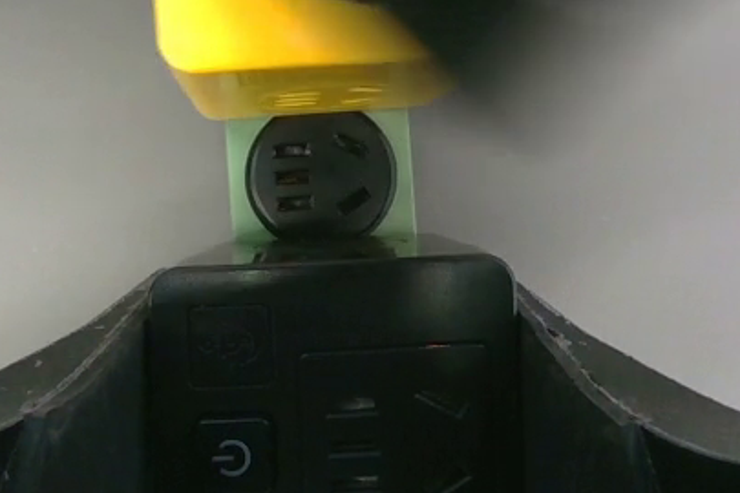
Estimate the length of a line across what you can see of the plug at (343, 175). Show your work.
Physical size ≈ 3.5 cm
Edges: (248, 181), (395, 173)
Apparent size = √((395 - 248)² + (181 - 173)²) = 147 px
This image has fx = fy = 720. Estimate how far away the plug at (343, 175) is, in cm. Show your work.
Distance = focal length × physical size / apparent size = 720 × 3.5 / 147 = 17.1 cm
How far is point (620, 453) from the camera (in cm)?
7.6
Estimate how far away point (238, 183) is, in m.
0.17
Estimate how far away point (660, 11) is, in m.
0.23
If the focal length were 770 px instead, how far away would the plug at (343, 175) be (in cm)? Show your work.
Distance = focal length × physical size / apparent size = 770 × 3.5 / 147 = 18.3 cm
